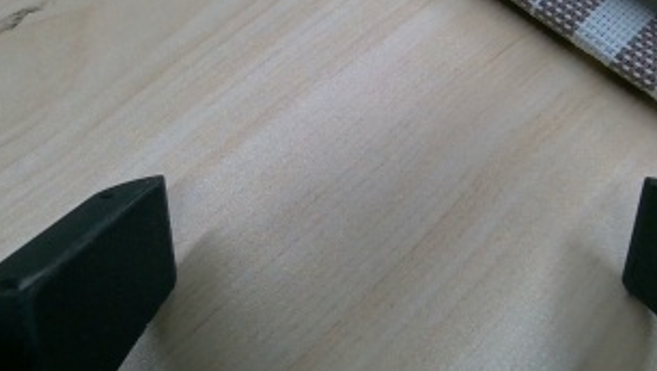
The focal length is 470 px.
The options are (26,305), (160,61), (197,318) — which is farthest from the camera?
(160,61)

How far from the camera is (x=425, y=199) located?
0.10 meters

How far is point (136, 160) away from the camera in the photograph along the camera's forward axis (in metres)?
0.11

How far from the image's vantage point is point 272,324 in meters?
0.10

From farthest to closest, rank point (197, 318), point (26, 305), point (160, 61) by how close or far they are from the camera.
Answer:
point (160, 61) > point (197, 318) > point (26, 305)

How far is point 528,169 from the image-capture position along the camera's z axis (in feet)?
0.35

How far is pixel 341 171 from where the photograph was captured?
109mm

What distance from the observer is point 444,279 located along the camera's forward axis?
98 mm

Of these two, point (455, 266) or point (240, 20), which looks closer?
point (455, 266)

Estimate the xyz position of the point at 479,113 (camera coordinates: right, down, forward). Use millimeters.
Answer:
(37, -18, 113)

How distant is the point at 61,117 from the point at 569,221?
12.3 centimetres

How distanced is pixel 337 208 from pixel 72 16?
93 millimetres

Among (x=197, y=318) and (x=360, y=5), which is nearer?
(x=197, y=318)

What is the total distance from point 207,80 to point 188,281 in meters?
0.05

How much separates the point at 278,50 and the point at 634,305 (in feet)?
0.33

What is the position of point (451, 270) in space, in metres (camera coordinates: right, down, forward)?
(0.026, 0.018, 0.099)

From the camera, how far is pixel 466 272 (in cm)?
9.8

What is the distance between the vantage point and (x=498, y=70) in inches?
4.63

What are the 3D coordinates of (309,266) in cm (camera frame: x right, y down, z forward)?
(-0.4, 1.7, 10.1)

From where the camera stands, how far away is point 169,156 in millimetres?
113

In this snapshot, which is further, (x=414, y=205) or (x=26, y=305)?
(x=414, y=205)

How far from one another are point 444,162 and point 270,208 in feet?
0.14
